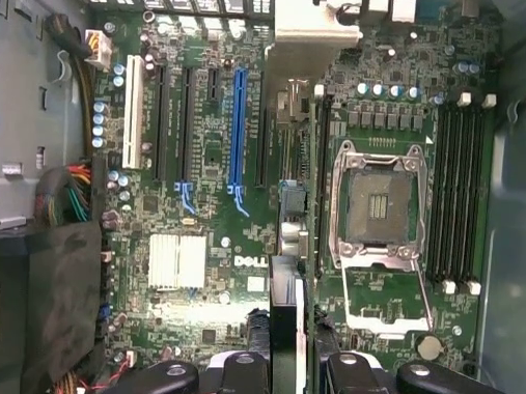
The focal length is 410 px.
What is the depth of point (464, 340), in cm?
33.8
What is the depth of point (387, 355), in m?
0.338
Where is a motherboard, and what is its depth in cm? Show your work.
Position in the image: (202, 163)
Endpoints: (107, 184), (486, 186)
Size in pixels = sqrt((486 - 107)^2 + (186 - 184)^2) = 379 px
Actual size ≈ 30.4 cm
Distance = focal length * actual size / size in pixels = 410 * 30.4 / 379 = 32.9 cm
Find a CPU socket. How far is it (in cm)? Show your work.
Position in the image: (376, 225)
Endpoints: (375, 262), (380, 154)
Size in pixels = sqrt((380 - 375)^2 + (262 - 154)^2) = 108 px
Actual size ≈ 8.6 cm
Distance = focal length * actual size / size in pixels = 410 * 8.6 / 108 = 32.6 cm
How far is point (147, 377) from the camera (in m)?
0.094
